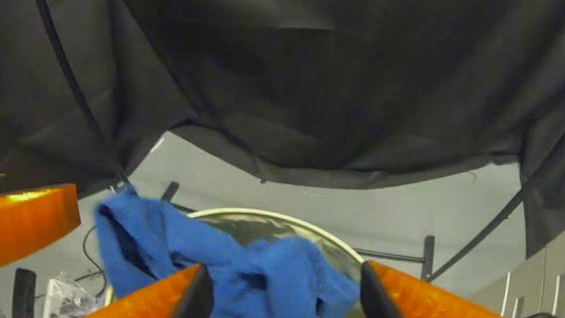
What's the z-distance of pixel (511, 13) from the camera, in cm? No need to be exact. about 66 cm
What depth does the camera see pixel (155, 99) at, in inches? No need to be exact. about 44 in
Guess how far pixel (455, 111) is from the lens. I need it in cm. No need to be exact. about 98 cm
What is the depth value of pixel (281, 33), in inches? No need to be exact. about 31 in
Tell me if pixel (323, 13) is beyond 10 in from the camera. yes
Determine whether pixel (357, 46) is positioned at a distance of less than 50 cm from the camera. no
